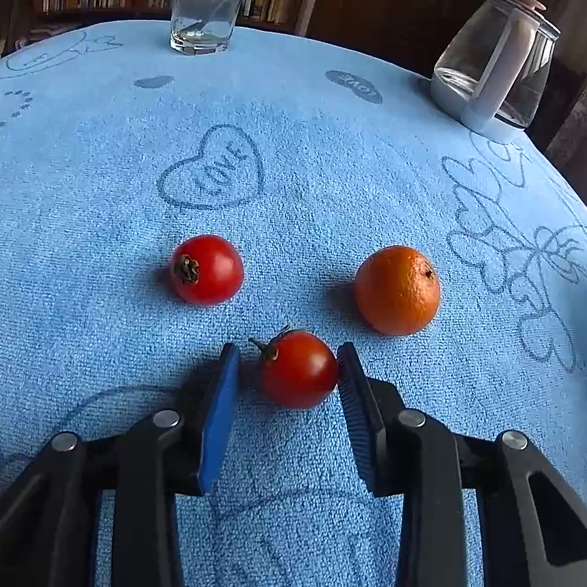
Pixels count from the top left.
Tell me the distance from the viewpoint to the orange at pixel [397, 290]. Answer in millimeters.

134 mm

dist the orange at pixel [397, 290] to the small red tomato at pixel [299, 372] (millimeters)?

53 mm

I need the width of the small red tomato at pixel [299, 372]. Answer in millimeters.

26 mm

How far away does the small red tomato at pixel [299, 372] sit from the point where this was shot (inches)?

4.3 in

